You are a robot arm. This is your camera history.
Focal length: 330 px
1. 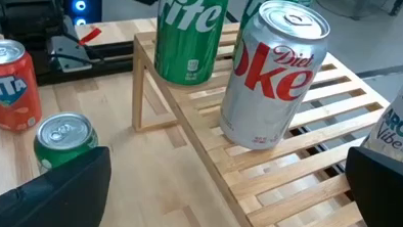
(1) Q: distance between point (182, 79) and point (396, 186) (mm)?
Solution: 277mm
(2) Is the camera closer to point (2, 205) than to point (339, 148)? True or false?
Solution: True
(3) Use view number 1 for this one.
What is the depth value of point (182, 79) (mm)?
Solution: 346mm
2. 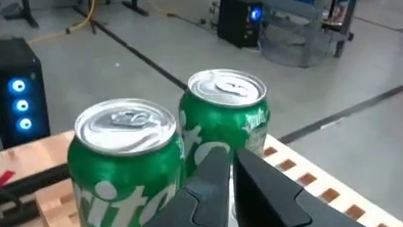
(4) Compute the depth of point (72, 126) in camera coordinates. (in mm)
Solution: 2094mm
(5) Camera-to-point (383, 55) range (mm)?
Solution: 3577mm
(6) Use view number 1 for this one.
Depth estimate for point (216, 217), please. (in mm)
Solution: 441mm
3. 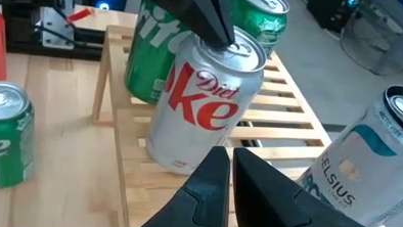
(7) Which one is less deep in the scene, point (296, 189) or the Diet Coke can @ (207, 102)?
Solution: Point (296, 189)
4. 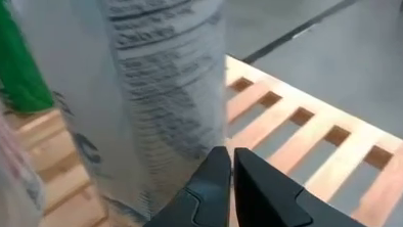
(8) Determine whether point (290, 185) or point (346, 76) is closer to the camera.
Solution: Point (290, 185)
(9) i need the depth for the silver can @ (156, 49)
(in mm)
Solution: 74mm
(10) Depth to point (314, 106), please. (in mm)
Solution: 237mm
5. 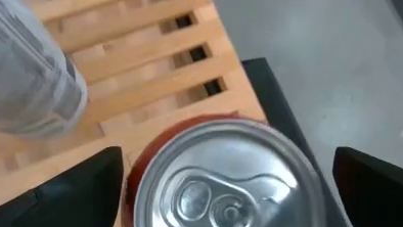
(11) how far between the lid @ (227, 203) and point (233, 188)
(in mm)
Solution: 3mm
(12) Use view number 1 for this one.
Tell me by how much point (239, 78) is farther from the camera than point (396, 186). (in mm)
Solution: 181mm
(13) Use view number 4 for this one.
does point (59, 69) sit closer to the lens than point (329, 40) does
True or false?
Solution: True
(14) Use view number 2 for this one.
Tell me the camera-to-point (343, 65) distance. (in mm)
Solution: 3281mm
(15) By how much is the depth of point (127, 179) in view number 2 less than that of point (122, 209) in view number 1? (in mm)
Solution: 261mm
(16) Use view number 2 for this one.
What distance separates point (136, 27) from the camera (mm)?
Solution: 3809mm
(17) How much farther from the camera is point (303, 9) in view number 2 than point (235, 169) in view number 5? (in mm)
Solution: 3104mm
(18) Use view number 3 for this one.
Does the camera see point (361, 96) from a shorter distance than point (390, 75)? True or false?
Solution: True
